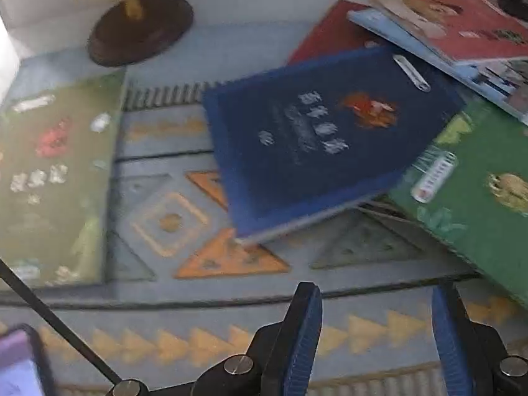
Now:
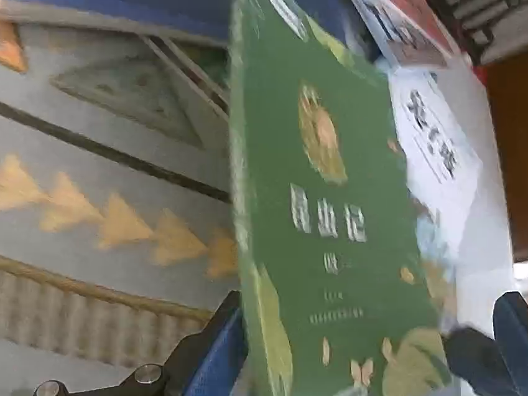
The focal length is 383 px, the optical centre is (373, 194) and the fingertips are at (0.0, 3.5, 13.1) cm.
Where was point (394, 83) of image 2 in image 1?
out of view
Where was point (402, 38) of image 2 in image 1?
[515, 85]
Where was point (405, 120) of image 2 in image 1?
out of view
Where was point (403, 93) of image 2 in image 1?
out of view
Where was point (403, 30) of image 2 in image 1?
[512, 75]
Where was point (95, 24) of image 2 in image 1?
[319, 219]
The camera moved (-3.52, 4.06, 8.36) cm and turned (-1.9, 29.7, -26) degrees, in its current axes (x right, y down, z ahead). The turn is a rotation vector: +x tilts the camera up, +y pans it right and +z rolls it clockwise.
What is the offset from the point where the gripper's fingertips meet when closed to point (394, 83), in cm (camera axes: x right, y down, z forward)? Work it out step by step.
In image 1: out of view, so can't triangulate
Estimated depth ≈ 30.2 cm
Right of the camera ≈ 1.7 cm
Down from the camera ≈ -9.0 cm
From the fingertips = (right, down, depth) - fingertips = (1.7, -9.0, 30.2) - (0.0, 3.5, 13.1) = (1.7, -12.5, 17.1) cm
Between the fingers? no
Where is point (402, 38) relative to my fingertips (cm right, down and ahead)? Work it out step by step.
In image 1: (515, 85)
Lens distortion: too large to triangulate
Estimated depth ≈ 31.3 cm
Right of the camera ≈ 2.5 cm
Down from the camera ≈ -13.5 cm
From the fingertips = (right, down, depth) - fingertips = (2.5, -13.5, 31.3) - (0.0, 3.5, 13.1) = (2.5, -17.0, 18.2) cm
Between the fingers? no
